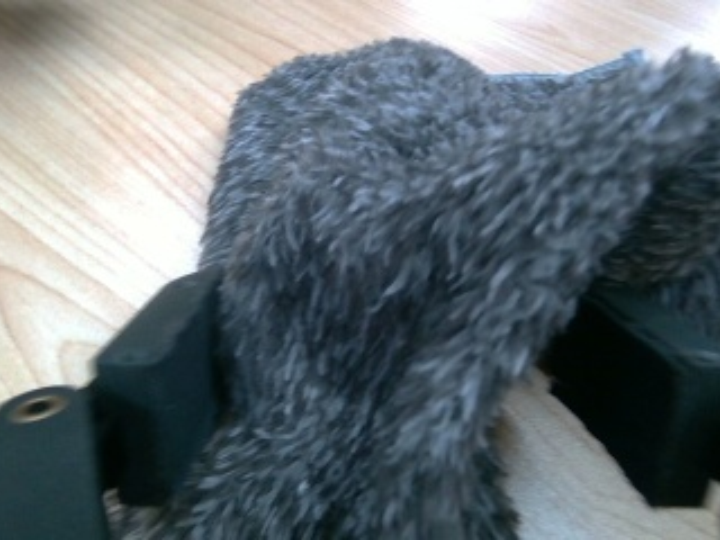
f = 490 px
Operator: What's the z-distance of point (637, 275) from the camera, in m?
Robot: about 0.08 m
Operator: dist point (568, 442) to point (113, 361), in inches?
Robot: about 4 in
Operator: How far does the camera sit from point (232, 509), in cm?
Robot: about 7 cm
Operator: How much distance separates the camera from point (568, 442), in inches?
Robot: about 5 in
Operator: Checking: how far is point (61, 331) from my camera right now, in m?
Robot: about 0.12 m
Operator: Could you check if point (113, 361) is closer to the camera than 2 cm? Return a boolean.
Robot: false
